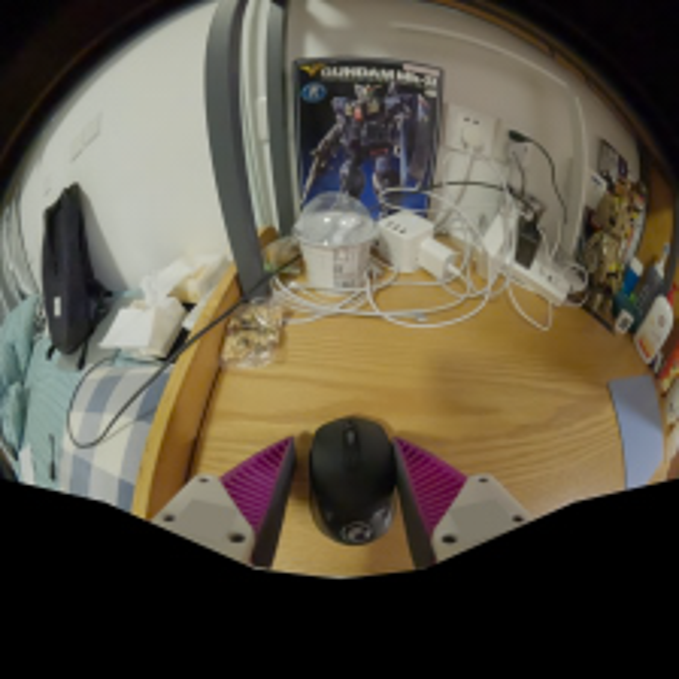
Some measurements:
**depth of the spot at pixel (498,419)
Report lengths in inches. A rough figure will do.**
Approximately 8 in

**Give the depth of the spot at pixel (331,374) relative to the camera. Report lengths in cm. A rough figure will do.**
Approximately 25 cm

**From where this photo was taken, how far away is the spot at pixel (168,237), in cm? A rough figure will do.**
Approximately 48 cm

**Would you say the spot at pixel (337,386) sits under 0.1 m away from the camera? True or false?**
False

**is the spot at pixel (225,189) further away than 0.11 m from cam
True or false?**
True

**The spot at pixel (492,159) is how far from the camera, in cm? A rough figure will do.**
Approximately 31 cm

